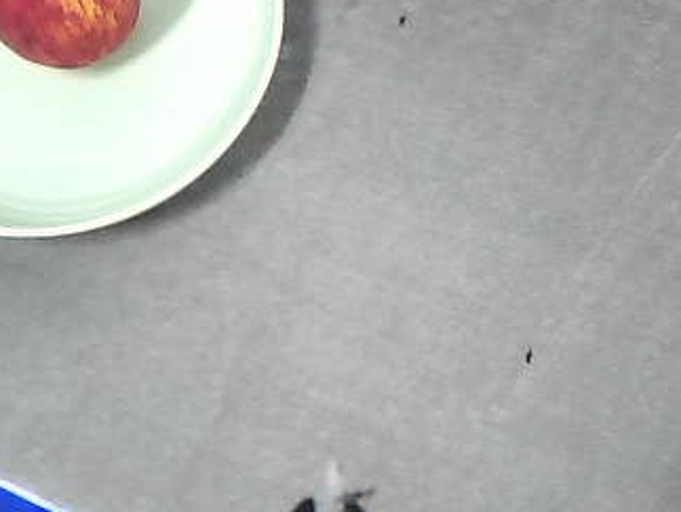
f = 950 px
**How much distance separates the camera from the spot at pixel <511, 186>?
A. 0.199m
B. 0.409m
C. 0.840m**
B

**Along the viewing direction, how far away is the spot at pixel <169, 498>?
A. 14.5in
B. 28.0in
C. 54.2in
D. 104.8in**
A

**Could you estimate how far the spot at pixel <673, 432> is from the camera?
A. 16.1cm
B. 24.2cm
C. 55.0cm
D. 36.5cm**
D

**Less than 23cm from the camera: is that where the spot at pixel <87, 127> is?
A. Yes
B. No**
B

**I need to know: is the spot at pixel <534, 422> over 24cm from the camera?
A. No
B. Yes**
B

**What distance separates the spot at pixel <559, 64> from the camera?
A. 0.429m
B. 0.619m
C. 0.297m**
A

